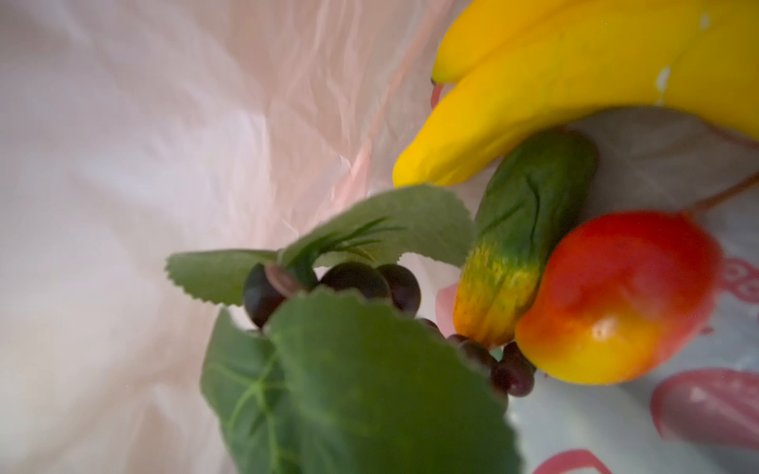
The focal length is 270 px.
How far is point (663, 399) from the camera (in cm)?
12.0
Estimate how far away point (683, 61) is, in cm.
6.8
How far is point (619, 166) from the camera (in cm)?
12.7
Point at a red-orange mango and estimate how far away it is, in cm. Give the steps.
Location: (616, 296)
Opposite edges: (582, 383), (666, 213)
Size in the image = sqrt((666 - 582)**2 + (383 - 213)**2) = 190 px
Physical size ~ 7.2 cm
Distance = focal length * physical size / size in the image = 270 * 7.2 / 190 = 10.2 cm
